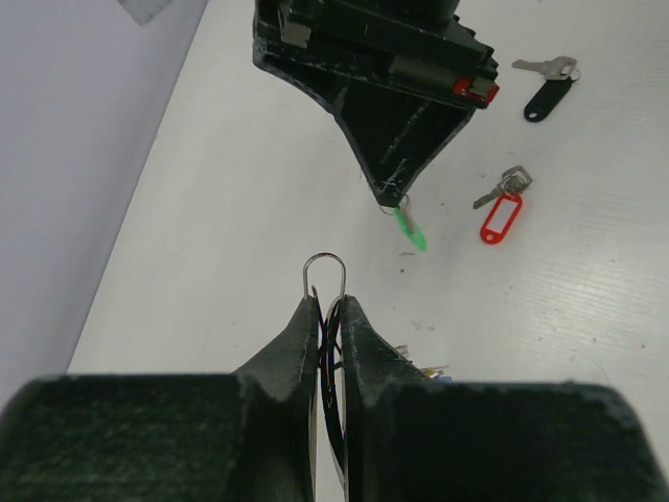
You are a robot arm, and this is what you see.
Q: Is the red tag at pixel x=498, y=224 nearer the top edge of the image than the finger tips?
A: yes
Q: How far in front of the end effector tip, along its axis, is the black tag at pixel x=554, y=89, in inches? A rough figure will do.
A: about 10 in
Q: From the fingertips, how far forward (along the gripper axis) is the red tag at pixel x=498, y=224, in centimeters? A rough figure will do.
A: about 17 cm
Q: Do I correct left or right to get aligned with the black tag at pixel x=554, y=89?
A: right
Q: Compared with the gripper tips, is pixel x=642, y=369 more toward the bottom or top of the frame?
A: bottom
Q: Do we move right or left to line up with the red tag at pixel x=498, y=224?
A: right
